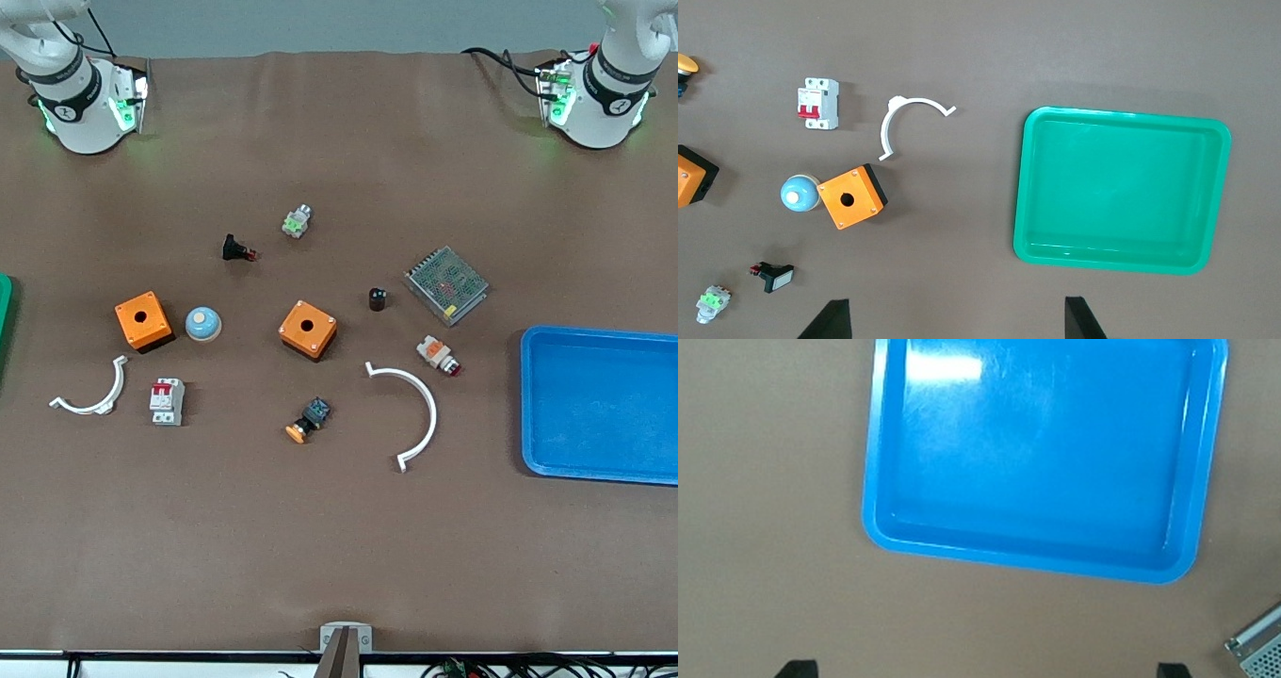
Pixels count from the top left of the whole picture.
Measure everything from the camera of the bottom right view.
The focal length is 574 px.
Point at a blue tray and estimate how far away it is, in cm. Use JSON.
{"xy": [1041, 444], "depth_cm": 58.3}
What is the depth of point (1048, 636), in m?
0.608
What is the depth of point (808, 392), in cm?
58.3
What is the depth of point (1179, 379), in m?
0.571
